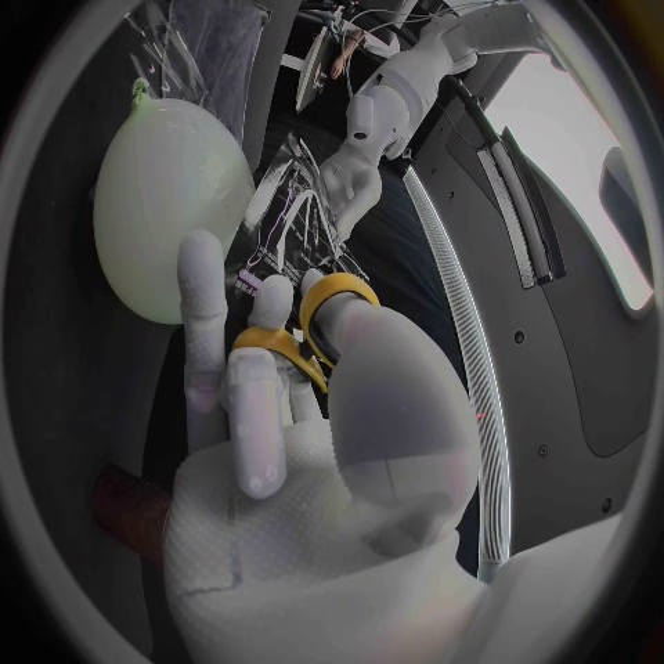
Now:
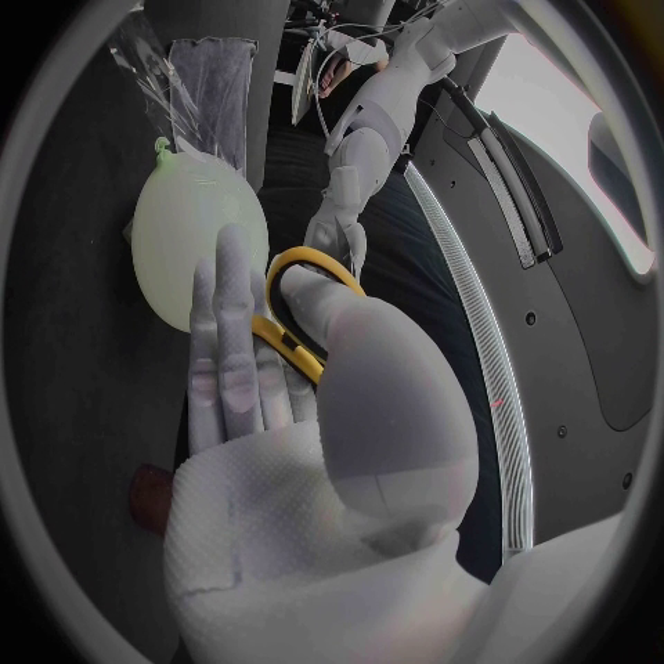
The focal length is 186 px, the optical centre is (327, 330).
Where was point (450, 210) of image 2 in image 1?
[446, 220]
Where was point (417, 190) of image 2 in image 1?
[414, 195]
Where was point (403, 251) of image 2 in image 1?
[396, 254]
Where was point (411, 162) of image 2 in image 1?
[411, 167]
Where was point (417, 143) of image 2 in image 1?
[419, 149]
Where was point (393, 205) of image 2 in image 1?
[390, 207]
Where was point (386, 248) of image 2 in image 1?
[380, 249]
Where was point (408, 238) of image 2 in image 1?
[403, 242]
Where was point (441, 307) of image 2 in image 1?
[431, 315]
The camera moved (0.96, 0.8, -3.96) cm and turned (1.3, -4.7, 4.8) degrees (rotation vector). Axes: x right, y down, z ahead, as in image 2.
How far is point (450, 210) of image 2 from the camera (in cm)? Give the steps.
In image 1: (446, 220)
Lens distortion: too large to triangulate
Depth ≈ 153.0 cm
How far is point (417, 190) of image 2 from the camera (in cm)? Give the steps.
In image 1: (414, 195)
Lens distortion: too large to triangulate
Depth ≈ 199.9 cm
